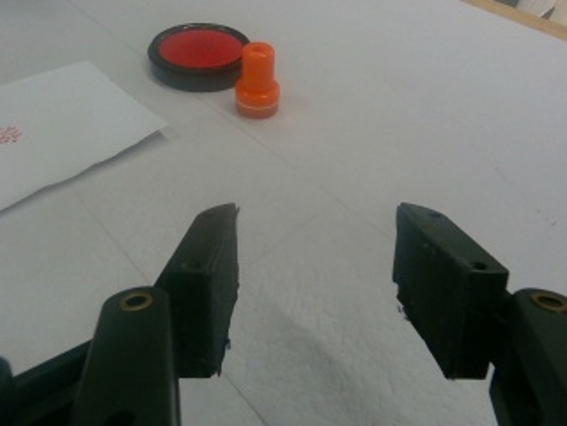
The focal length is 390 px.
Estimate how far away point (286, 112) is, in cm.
23.4
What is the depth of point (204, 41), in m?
0.26
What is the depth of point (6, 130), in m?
0.21
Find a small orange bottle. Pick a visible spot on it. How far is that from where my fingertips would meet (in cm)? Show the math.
Where the fingertips would meet: pixel (313, 235), depth ≈ 11.2 cm
Small orange bottle: pixel (259, 91), depth ≈ 21.8 cm
Ahead = object depth − fingertip depth = 21.8 − 11.2 = 10.6 cm
Right of the fingertips ≈ -2.2 cm
Down from the fingertips ≈ -7.5 cm
Straight-line distance = √(ahead² + right² + down²) = √(10.6² + (-2.2)² + (-7.5)²) = 13.2 cm
